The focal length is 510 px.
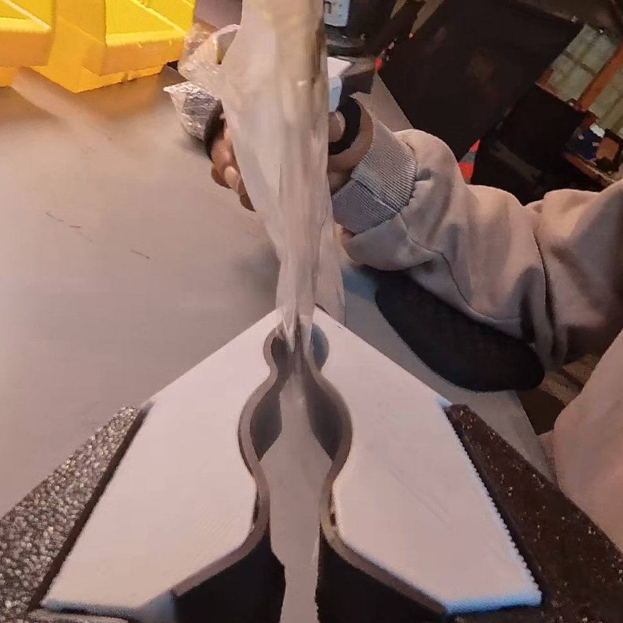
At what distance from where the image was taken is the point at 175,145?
0.476 meters

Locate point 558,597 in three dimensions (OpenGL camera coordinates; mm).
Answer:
(31, -37, -62)

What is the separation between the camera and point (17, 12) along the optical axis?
38.4 cm

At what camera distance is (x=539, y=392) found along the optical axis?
1.559 ft

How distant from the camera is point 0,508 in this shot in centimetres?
16.2

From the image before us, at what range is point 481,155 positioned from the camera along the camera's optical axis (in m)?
3.521

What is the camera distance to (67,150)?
14.70 inches

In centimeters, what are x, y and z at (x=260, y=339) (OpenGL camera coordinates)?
(-1.2, -0.8, -11.7)

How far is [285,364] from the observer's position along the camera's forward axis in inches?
4.62

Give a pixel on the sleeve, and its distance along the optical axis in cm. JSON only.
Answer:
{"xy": [477, 242], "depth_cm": 42.9}

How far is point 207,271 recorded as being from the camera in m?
0.341

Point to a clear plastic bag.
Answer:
(285, 96)

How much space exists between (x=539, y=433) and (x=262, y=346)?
39.4 cm
